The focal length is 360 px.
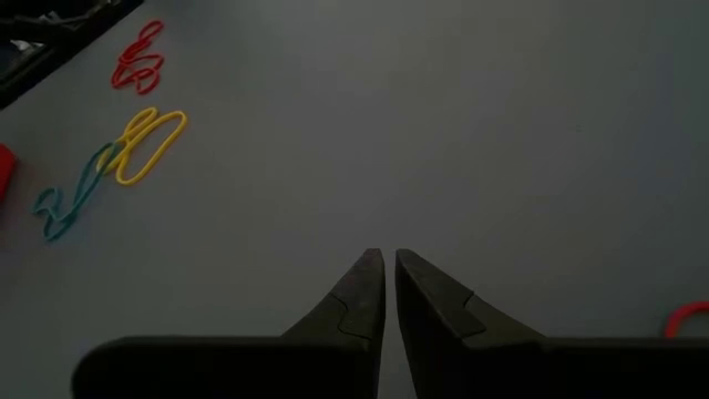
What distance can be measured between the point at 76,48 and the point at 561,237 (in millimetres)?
601

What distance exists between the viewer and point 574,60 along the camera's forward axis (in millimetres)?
162

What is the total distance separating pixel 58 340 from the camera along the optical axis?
195mm

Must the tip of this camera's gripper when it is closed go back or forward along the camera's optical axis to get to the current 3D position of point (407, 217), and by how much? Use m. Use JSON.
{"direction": "forward", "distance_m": 0.043}

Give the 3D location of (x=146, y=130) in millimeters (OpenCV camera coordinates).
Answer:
(-164, -56, 279)

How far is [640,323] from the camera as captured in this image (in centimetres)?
10.3

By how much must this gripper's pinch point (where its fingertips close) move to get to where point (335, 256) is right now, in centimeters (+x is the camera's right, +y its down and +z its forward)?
(-2.0, 0.5, 4.6)

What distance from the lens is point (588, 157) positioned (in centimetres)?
13.5

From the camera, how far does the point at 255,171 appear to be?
206 millimetres

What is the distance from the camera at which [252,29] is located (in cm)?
30.9

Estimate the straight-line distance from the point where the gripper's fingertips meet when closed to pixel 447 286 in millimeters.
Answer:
31

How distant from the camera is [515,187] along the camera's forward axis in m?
0.14

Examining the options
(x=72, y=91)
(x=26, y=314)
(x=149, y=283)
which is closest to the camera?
(x=149, y=283)

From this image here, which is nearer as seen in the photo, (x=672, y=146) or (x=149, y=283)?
(x=672, y=146)

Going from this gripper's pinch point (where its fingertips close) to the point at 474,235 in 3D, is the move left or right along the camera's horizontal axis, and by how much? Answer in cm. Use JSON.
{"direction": "right", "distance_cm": 3.4}

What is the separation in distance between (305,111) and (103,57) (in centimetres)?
36.2

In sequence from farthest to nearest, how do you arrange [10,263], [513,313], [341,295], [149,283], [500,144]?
[10,263]
[149,283]
[500,144]
[513,313]
[341,295]

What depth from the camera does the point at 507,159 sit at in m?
0.15

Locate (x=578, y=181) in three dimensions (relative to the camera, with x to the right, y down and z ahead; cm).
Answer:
(8.2, -0.8, 13.2)

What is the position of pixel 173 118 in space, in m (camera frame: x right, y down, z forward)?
(-0.142, -0.065, 0.278)

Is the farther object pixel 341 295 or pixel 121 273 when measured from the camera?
pixel 121 273

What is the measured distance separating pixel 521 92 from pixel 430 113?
0.04 meters

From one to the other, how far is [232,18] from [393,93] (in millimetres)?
230

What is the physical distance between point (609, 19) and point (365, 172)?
0.440ft

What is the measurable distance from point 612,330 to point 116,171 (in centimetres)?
30.4

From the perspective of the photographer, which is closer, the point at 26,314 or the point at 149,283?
the point at 149,283

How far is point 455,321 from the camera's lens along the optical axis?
0.07 m
